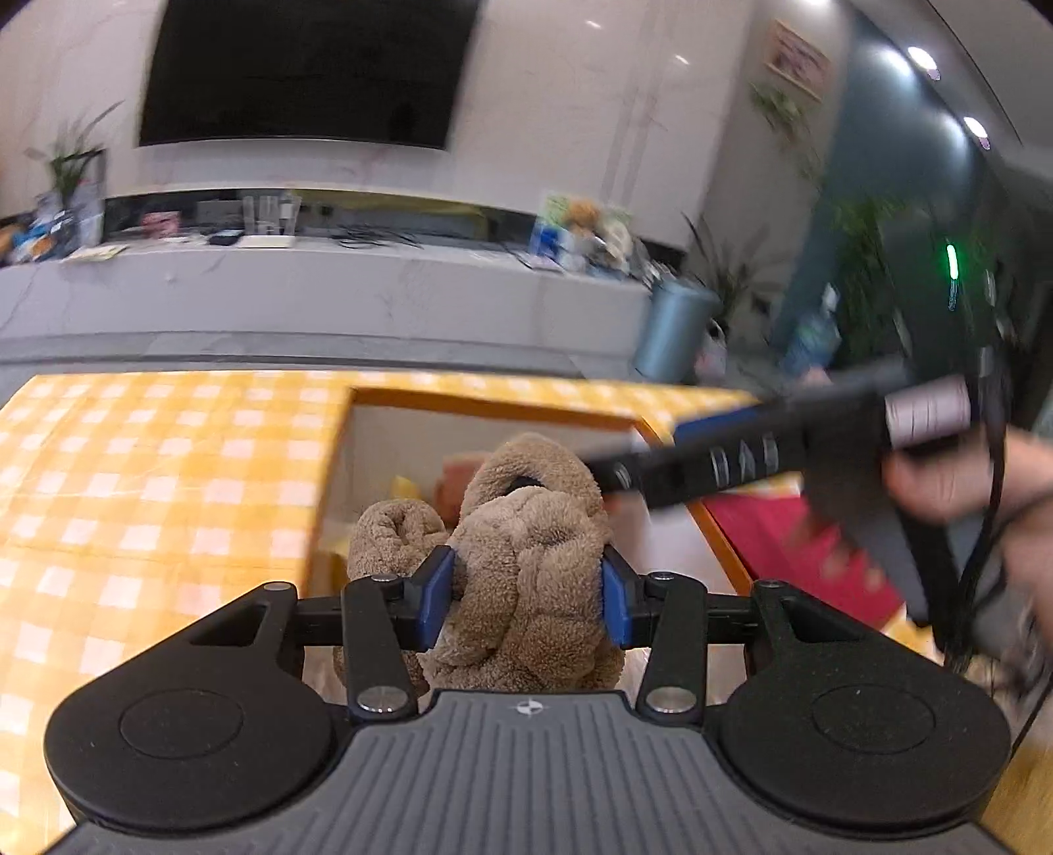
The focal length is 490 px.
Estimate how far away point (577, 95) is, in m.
1.556
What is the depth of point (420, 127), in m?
1.413
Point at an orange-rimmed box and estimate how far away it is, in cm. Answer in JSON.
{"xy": [485, 408], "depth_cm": 32.4}
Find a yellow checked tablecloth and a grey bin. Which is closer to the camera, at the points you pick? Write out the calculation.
Yellow checked tablecloth: at (145, 487), depth ≈ 31.3 cm
Grey bin: at (670, 328), depth ≈ 177.7 cm
Depths: 31.3 < 177.7
Answer: yellow checked tablecloth
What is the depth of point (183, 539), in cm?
28.6
